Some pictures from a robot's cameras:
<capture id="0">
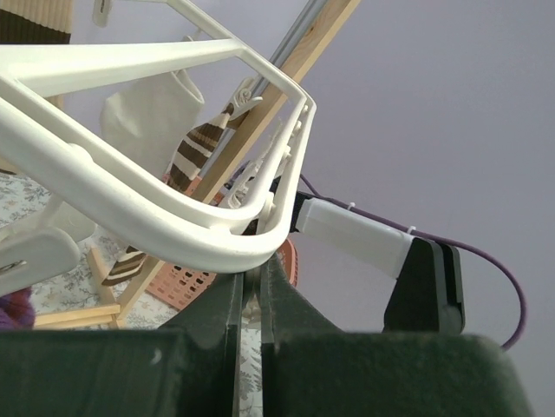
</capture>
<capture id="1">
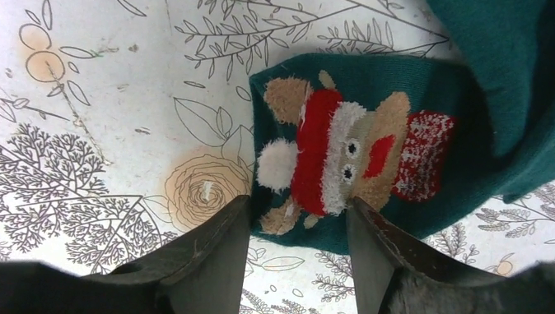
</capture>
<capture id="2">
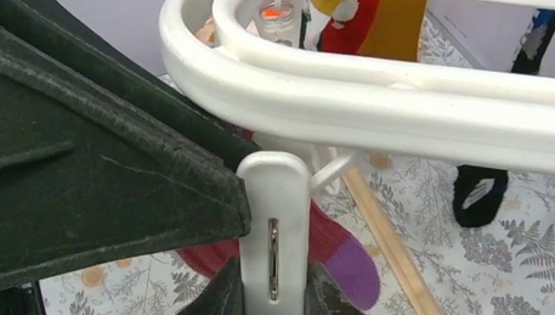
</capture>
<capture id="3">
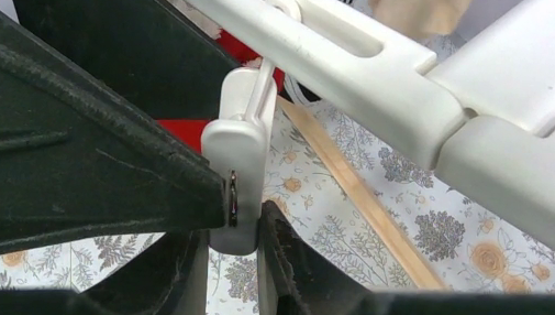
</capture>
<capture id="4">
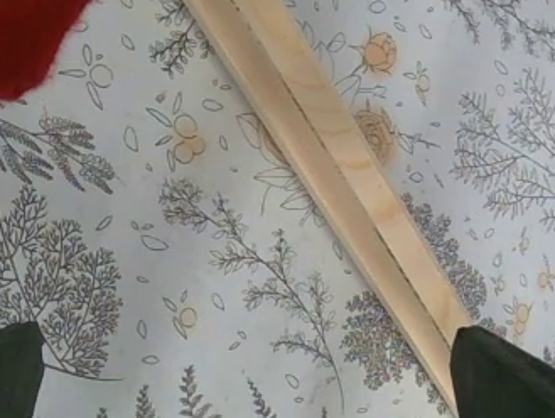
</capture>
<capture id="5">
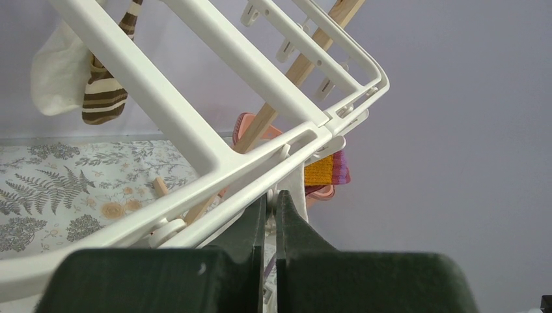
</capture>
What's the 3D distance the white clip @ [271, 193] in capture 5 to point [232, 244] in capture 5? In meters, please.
0.058
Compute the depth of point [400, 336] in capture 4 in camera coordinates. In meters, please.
0.340
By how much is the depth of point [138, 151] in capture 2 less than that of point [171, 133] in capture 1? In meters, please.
0.045
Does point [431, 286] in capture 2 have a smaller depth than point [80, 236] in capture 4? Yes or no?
no
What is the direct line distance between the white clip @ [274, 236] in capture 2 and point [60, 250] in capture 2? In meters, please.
0.045
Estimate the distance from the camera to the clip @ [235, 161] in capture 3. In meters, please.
0.110
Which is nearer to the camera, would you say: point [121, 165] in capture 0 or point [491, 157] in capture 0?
point [121, 165] in capture 0
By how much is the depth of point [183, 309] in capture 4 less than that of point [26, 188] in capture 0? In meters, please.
0.392
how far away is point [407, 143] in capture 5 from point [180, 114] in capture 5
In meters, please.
0.724
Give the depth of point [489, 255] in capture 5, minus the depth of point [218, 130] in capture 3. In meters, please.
0.554
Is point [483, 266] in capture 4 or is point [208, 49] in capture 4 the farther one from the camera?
point [483, 266] in capture 4
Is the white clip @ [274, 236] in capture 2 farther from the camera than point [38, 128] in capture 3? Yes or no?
yes
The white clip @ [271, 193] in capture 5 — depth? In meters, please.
0.134
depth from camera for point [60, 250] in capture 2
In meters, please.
0.107
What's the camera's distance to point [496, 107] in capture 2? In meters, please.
0.099
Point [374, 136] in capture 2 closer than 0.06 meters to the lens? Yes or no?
no
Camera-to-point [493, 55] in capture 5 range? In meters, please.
0.619
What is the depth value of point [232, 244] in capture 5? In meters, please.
0.077
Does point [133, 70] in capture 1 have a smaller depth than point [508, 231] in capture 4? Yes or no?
yes
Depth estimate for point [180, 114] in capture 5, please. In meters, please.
0.136
